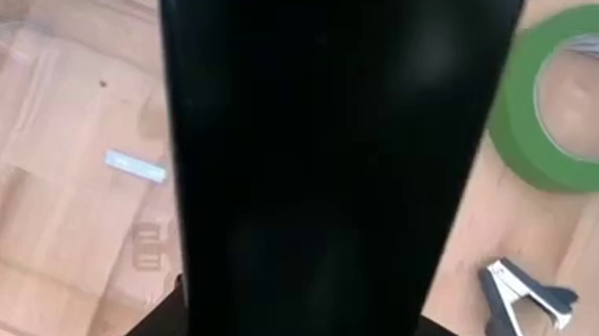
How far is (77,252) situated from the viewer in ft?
1.005

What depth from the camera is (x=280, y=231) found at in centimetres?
6.0

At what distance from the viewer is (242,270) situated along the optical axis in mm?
63

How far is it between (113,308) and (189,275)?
10.86 inches

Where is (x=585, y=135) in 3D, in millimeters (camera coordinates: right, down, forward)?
(194, -21, 382)

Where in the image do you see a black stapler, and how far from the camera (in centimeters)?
(321, 164), 5.6 centimeters

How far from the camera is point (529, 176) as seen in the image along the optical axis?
361 mm

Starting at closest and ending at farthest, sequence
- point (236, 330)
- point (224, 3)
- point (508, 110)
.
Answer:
point (224, 3)
point (236, 330)
point (508, 110)

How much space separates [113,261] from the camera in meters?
0.310

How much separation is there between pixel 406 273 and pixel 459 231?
30.7 cm

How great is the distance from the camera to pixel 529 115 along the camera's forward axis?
34.8 cm

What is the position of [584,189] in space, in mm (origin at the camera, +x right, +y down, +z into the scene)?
(180, 15, 352)

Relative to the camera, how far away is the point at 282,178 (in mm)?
57

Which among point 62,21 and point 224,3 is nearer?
point 224,3

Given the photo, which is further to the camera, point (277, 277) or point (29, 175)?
point (29, 175)

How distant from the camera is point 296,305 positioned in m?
0.067

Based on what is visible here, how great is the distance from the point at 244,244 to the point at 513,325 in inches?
12.73

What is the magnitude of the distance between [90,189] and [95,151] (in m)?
0.024
